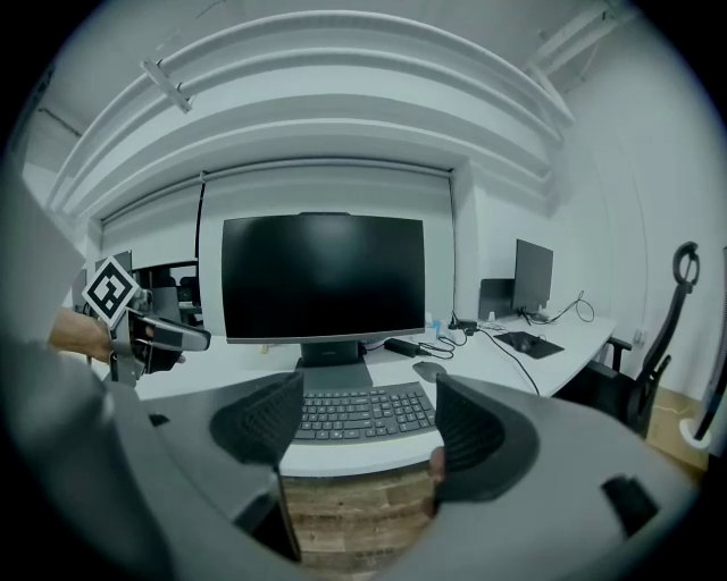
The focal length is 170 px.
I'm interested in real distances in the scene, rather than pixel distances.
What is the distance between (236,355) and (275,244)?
1.528 ft

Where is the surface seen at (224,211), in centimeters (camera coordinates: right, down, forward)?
(-93.8, -51.3, 88.6)

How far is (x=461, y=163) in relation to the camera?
0.95m

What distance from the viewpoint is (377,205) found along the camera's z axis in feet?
3.39

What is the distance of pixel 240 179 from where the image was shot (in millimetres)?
878

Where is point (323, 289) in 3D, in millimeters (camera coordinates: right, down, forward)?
(-107, 2, 417)

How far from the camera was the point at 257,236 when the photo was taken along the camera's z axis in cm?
37.9

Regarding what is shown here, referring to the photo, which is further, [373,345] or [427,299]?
[427,299]

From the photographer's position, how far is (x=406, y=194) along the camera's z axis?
3.455 feet

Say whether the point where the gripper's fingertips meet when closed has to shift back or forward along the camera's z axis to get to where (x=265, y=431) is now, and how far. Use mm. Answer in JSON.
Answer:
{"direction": "back", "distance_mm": 55}

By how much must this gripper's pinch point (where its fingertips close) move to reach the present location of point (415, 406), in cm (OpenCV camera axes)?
(10.7, 18.9, 20.0)

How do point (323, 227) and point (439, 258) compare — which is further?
point (439, 258)

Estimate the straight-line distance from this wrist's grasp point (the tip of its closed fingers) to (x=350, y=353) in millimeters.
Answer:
433

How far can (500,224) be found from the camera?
941 mm

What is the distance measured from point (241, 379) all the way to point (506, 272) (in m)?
1.46

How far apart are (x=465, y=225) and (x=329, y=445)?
125.8cm

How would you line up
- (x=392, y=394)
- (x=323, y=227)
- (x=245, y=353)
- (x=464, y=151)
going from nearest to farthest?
(x=392, y=394)
(x=323, y=227)
(x=245, y=353)
(x=464, y=151)

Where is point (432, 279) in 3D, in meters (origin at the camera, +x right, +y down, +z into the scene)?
(0.450, -0.066, 1.136)

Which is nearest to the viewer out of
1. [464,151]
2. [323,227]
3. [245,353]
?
[323,227]

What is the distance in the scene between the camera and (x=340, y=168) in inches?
38.33

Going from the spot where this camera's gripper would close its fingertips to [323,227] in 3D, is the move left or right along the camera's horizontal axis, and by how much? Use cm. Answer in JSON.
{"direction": "left", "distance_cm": 10.2}

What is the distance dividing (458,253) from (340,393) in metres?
1.12

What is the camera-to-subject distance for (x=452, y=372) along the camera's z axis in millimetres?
440

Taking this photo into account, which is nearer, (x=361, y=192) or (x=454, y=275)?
(x=361, y=192)

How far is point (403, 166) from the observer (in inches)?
39.37

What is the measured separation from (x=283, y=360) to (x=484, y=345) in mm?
757

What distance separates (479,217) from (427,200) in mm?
369
